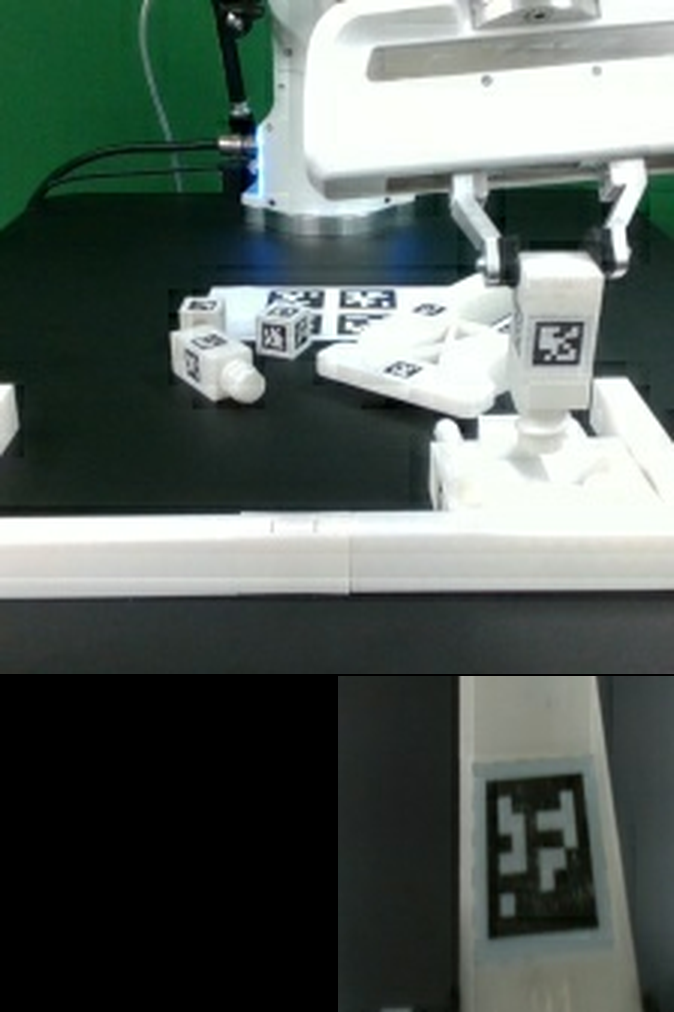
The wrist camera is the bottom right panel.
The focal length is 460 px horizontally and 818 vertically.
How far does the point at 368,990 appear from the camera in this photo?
0.37 m

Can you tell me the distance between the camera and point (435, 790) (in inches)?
10.46

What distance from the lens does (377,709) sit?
23.5cm

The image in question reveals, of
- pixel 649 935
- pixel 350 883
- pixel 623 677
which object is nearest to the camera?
pixel 623 677

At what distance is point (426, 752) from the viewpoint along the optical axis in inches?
9.89

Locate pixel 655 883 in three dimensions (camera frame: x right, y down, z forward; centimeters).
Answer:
(10.6, 1.6, 32.4)

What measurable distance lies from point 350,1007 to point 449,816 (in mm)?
164

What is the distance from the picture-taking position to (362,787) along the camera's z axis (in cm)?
26.2

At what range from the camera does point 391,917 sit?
32.6cm

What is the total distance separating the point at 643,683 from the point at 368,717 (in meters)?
0.14

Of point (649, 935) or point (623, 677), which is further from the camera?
point (649, 935)

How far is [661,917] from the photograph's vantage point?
0.35m

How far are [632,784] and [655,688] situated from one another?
0.04 metres

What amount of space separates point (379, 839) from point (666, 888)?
199mm

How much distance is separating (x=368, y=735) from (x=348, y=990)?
16.9cm

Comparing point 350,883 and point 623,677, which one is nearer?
point 623,677

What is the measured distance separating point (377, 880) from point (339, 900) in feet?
0.10

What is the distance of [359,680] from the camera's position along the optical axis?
8.88 inches

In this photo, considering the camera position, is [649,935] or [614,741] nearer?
[614,741]

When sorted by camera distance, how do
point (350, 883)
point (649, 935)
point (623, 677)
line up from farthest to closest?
point (649, 935) > point (350, 883) > point (623, 677)

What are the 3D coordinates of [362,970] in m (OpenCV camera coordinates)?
(-0.109, 0.053, 0.357)

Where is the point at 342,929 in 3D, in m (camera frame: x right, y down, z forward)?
(-0.115, 0.033, 0.330)

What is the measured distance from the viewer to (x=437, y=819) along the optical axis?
0.912 feet
